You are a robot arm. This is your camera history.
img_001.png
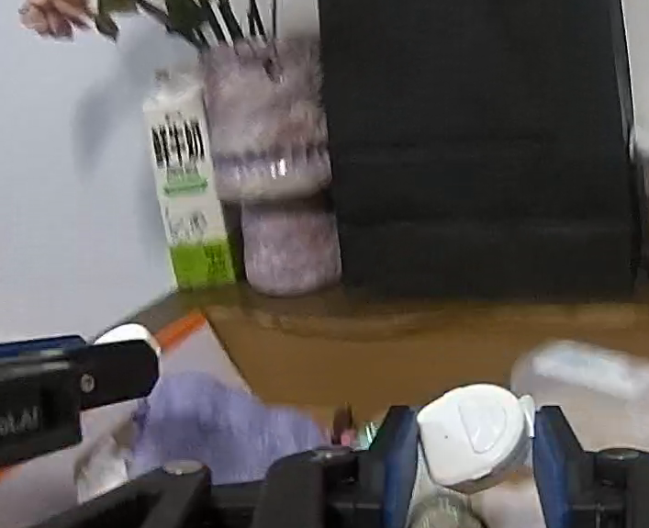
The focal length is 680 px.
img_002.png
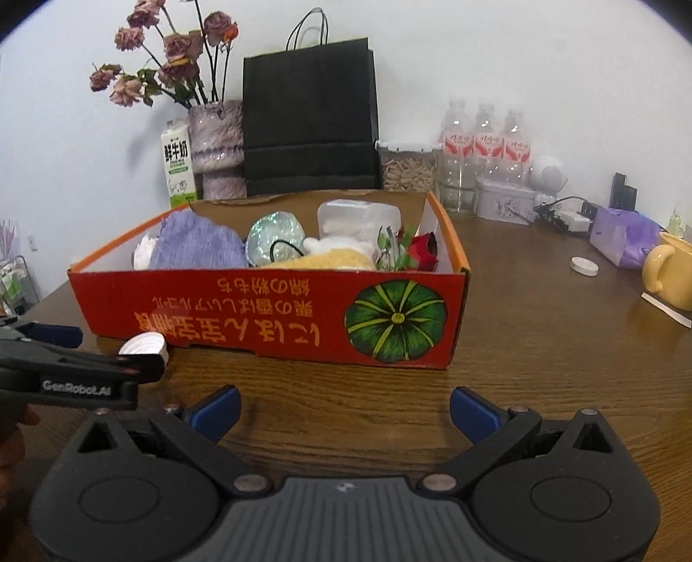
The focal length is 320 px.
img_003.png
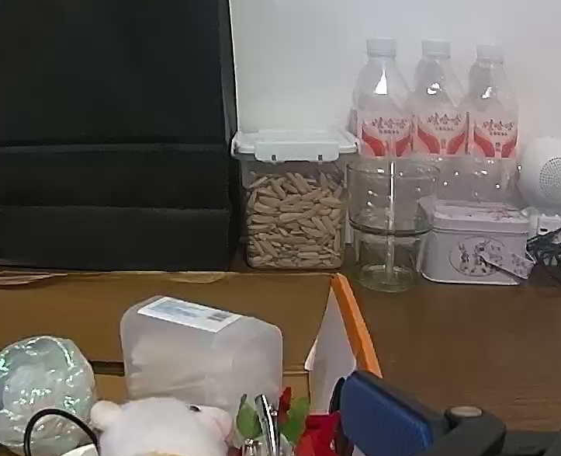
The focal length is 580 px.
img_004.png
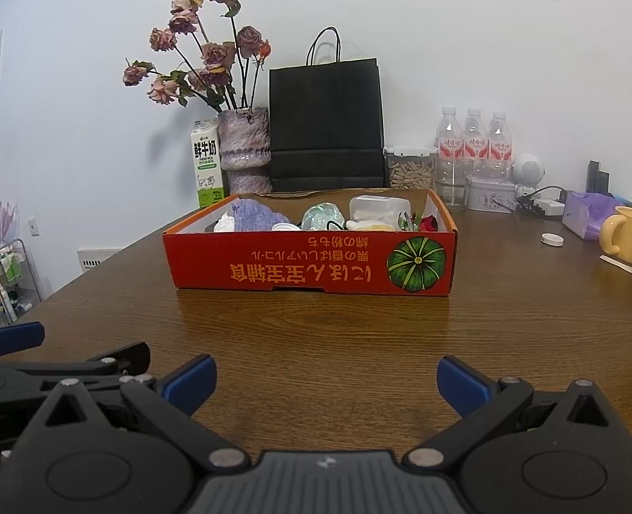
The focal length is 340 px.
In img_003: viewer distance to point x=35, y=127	538 mm.
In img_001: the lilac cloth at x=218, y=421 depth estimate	301 mm.
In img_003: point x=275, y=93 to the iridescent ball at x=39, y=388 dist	459 mm.
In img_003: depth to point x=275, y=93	635 mm.
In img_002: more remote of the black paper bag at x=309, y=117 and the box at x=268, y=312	The black paper bag.
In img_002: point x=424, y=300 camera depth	176 mm.
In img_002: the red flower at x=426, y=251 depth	241 mm.
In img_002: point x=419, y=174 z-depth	530 mm.
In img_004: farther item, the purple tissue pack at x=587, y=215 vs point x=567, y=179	Point x=567, y=179.
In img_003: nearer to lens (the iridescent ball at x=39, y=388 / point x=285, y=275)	The iridescent ball at x=39, y=388.
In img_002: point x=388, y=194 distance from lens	363 mm.
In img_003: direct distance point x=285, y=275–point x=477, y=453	275 mm.
